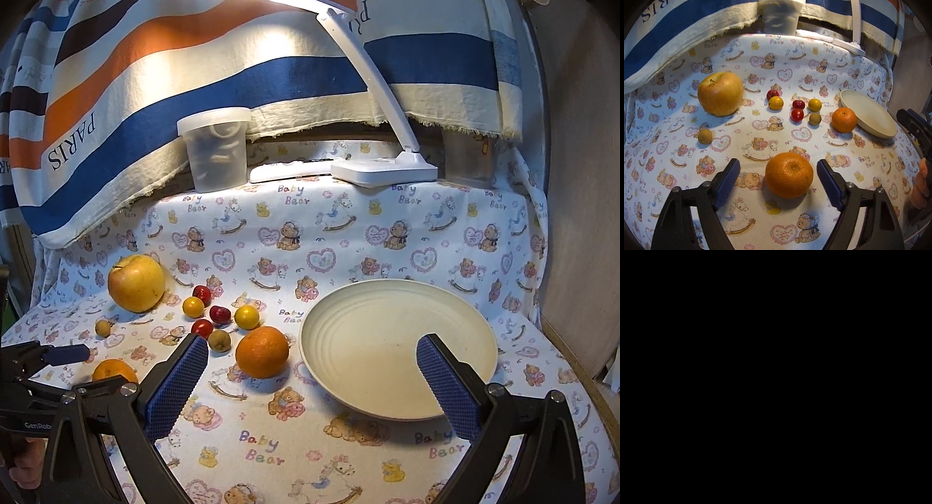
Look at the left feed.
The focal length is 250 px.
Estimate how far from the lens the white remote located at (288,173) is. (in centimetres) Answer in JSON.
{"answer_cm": 32.3}
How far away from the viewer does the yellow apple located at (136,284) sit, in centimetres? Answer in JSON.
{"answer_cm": 26.9}
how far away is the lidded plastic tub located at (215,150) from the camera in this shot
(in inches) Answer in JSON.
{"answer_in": 11.1}
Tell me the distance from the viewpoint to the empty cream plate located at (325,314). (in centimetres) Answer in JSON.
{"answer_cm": 26.8}
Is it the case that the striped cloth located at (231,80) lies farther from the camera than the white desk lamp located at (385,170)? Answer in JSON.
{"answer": true}
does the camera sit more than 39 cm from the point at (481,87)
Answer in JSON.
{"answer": false}
